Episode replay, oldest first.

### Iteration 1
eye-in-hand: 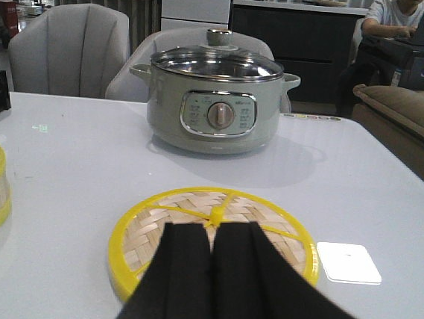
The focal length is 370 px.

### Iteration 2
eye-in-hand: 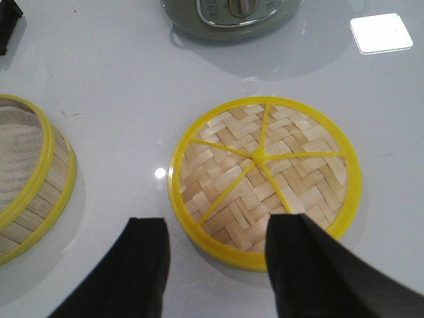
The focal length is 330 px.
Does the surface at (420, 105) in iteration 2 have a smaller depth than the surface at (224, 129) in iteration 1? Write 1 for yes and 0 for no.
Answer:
1
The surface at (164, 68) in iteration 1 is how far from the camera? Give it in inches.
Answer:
23.1
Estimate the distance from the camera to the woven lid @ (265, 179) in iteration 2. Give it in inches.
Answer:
14.0
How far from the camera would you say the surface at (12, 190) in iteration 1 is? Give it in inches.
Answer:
19.3
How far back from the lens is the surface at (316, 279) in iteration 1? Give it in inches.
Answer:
14.0
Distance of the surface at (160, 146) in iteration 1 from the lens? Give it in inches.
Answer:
26.0
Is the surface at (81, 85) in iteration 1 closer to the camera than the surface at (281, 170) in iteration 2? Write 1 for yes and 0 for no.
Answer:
0
